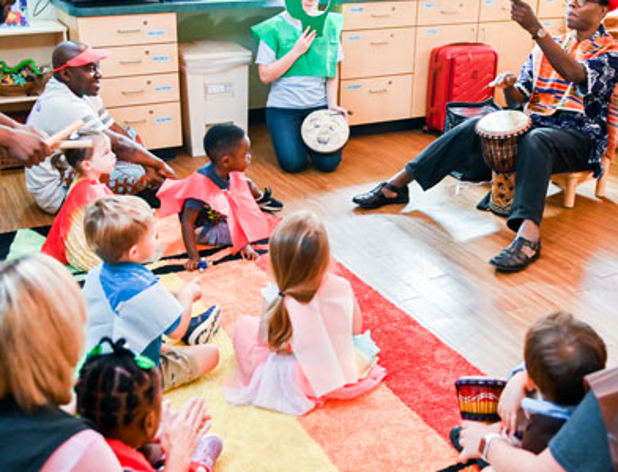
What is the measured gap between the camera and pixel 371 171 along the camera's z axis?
14.3 ft

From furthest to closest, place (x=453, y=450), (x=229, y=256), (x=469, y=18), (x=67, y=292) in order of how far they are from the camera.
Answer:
(x=469, y=18), (x=229, y=256), (x=453, y=450), (x=67, y=292)

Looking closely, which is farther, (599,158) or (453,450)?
(599,158)

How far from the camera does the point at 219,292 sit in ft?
9.67

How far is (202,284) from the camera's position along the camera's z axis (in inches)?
118

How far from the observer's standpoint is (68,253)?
9.94 feet

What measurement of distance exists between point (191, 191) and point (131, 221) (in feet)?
3.51

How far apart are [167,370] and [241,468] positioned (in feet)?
1.42

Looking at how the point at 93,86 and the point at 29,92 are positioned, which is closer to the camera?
the point at 93,86

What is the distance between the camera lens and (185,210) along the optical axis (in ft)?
10.4

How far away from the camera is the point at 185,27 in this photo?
195 inches

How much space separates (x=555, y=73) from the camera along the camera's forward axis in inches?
140

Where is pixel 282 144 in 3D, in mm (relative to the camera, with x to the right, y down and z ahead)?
(-144, -503, 4261)

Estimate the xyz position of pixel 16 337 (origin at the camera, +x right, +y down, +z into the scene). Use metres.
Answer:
(-0.43, 0.15, 1.13)

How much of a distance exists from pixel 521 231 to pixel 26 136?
6.61 ft

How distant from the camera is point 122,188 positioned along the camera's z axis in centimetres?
359

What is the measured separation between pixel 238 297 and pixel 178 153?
6.15ft

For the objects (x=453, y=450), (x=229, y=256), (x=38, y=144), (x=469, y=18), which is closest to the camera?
(x=453, y=450)

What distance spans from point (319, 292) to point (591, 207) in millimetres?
2226

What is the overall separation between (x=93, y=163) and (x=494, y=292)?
164 centimetres

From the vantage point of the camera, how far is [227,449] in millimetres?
2090

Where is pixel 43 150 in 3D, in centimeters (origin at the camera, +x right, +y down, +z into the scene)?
(-96, -31, 277)

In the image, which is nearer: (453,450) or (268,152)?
(453,450)
